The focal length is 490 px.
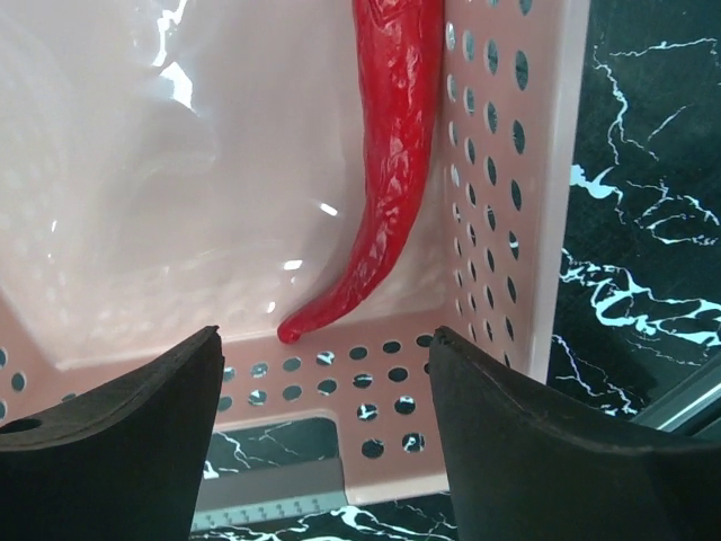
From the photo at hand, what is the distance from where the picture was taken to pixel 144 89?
162 mm

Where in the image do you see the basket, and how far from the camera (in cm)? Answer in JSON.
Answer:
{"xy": [512, 169], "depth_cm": 12.1}

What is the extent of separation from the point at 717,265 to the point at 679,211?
43mm

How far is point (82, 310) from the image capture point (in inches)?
8.22

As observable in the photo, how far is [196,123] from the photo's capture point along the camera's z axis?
171mm

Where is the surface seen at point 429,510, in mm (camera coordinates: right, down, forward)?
(47, 163, 333)

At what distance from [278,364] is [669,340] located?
0.205 metres

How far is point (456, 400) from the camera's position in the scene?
0.118 m

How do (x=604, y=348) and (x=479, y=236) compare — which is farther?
(x=604, y=348)

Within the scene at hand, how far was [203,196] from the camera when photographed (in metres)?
0.187

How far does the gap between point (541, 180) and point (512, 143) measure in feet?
0.054

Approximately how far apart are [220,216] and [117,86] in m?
0.058

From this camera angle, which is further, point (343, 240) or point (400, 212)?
point (343, 240)

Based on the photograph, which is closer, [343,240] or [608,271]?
[343,240]

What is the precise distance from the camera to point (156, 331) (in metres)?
0.219

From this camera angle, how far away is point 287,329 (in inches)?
8.57

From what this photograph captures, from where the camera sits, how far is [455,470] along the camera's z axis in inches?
4.71

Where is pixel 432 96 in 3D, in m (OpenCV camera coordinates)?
(0.022, -0.053, 0.150)
